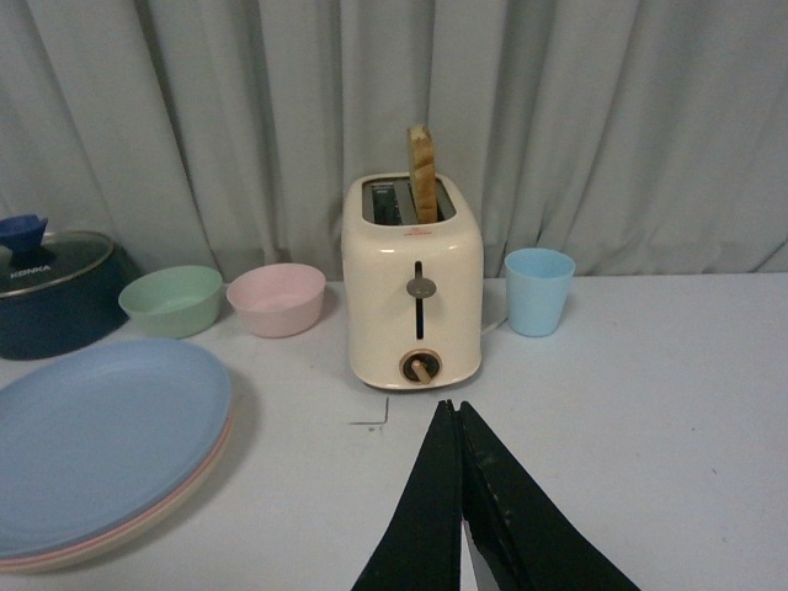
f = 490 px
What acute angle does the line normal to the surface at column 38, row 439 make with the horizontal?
90 deg
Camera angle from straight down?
60 deg
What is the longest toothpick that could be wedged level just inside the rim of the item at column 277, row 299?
11.2 centimetres
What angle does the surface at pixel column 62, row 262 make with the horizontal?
6 deg
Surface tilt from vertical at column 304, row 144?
6 deg
